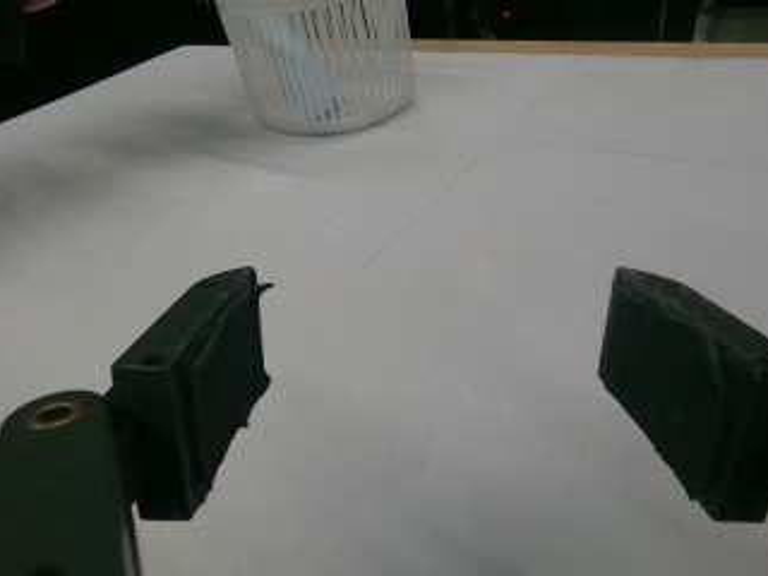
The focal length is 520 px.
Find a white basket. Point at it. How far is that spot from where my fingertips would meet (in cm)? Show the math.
Where the fingertips would meet: pixel (431, 318), depth ≈ 11.2 cm
White basket: pixel (318, 66), depth ≈ 32.7 cm
Forward = object depth − fingertip depth = 32.7 − 11.2 = 21.5 cm
Right of the fingertips ≈ -5.4 cm
Down from the fingertips ≈ -14.6 cm
Distance = √(forward² + right² + down²) = √(21.5² + (-5.4)² + (-14.6)²) = 26.5 cm
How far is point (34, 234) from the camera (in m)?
0.315
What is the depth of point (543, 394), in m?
0.169
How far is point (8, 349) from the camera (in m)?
0.231
